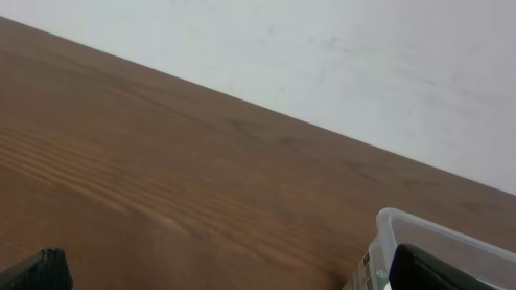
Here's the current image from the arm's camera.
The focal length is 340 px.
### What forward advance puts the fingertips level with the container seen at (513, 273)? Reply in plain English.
Roughly 0.135 m ahead of the tips.

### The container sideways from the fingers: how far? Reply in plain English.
I'd say 0.244 m to the right.

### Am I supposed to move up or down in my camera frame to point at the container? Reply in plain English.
Camera frame says down.

